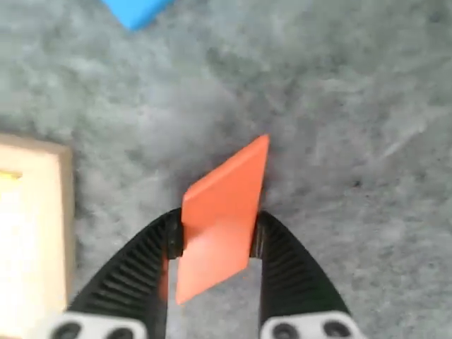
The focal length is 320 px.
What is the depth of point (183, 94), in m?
0.102
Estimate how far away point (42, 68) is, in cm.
10.0
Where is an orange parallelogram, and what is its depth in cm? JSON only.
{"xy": [220, 204], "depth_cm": 10.9}
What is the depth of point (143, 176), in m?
0.115
